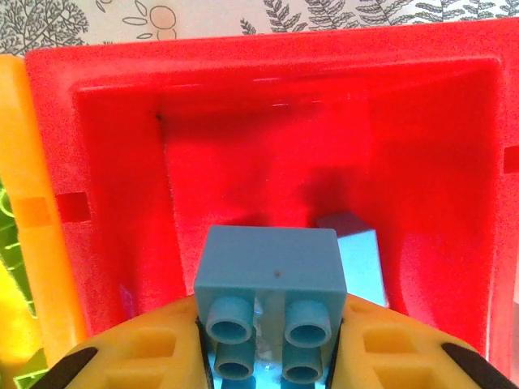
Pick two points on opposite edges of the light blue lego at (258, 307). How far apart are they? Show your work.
True size ≈ 3.1 cm
Edges: (199, 307), (343, 307)
Size in the image = 343 - 199 = 144 px
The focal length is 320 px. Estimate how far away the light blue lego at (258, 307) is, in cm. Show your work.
Distance = focal length · true size / size in the image = 320 · 3.1 / 144 = 6.9 cm
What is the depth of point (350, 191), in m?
0.156
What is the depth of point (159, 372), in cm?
5.6
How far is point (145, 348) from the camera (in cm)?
7.0
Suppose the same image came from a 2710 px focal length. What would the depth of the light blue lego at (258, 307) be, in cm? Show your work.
Distance = focal length · true size / size in the image = 2710 · 3.1 / 144 = 58.3 cm
